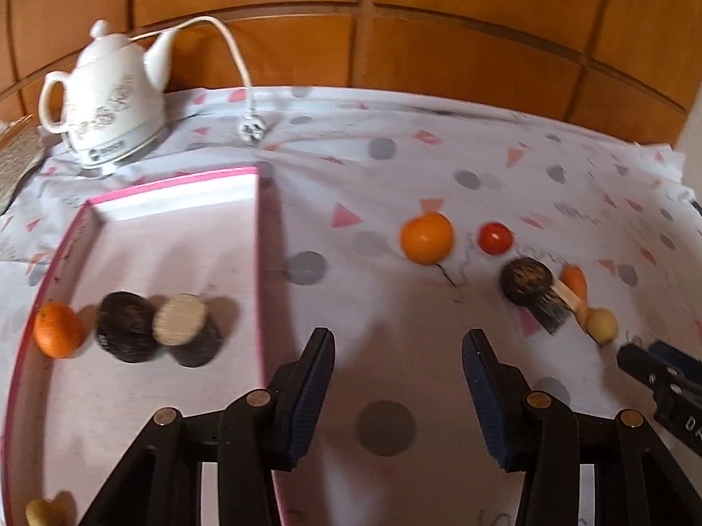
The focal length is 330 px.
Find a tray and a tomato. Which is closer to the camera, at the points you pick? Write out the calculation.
Tray: at (167, 237), depth ≈ 21.9 cm
Tomato: at (495, 239), depth ≈ 25.8 cm
Depths: 21.9 < 25.8
Closer to the camera: tray
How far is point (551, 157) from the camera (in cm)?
38.2
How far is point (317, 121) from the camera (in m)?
0.398
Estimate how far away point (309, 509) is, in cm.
11.3
